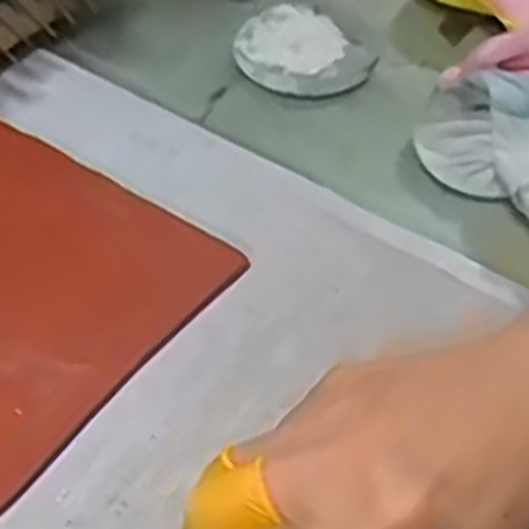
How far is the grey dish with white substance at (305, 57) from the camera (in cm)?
58.0
